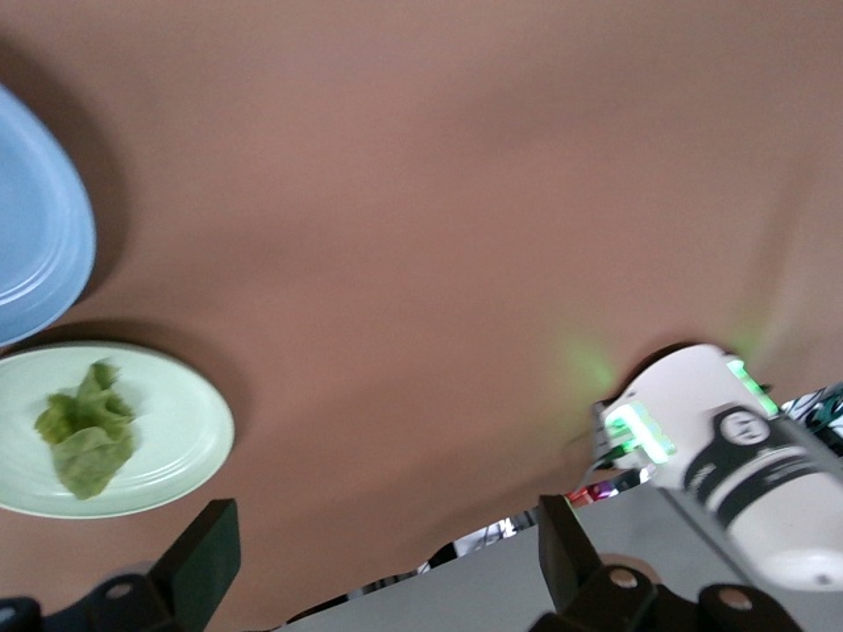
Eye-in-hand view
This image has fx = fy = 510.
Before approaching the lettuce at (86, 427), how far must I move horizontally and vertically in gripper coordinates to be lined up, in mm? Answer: left: 246; down: 49
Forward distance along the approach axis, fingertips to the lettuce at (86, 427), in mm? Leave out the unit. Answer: 221
